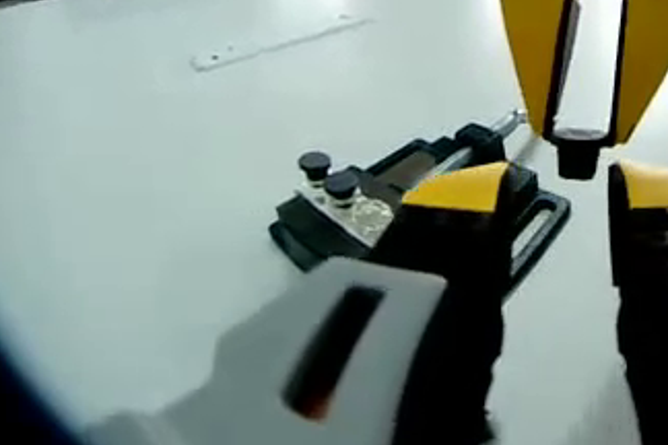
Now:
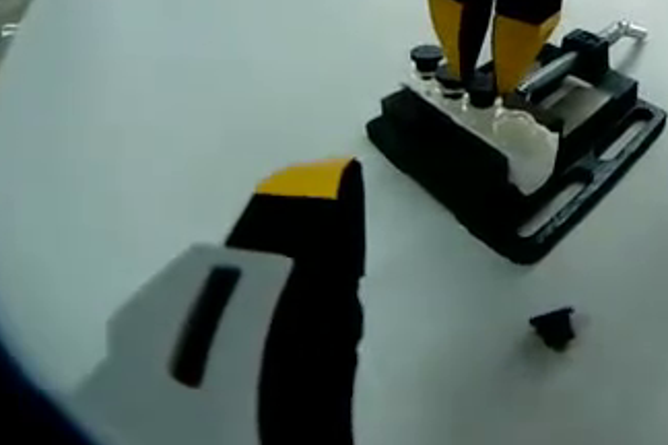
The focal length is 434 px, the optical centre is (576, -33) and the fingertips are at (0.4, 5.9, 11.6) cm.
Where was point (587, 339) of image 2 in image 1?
[509, 438]
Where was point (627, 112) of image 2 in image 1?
[529, 204]
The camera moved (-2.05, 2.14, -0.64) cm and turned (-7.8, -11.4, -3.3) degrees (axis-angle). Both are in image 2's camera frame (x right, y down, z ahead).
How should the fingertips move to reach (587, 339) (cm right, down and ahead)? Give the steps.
Match in image 1: (509, 438)
Lens distortion: too large to triangulate
Depth: about 13.3 cm
Right of the camera: about 0.5 cm
Down from the camera: about 15.7 cm
Offset = (right, down, depth) - fingertips = (0.5, 15.7, 13.3) - (0.4, 5.9, 11.6) = (0.1, 9.8, 1.7) cm
Would closing now pinch that exact spot? no
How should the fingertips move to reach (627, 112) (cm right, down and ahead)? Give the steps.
Match in image 1: (529, 204)
Lens distortion: too large to triangulate
Depth: about 27.8 cm
Right of the camera: about 3.5 cm
Down from the camera: about 9.7 cm
Offset = (right, down, depth) - fingertips = (3.5, 9.7, 27.8) - (0.4, 5.9, 11.6) = (3.1, 3.8, 16.2) cm
Would closing now pinch that exact spot? no
